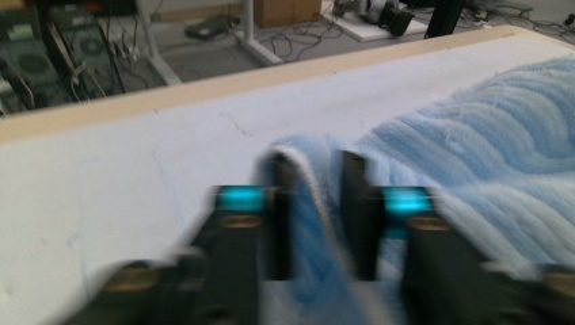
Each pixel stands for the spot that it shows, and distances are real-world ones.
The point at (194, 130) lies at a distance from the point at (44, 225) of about 120 millimetres.
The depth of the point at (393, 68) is 362 millimetres.
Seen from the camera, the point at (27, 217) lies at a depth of 178 millimetres.
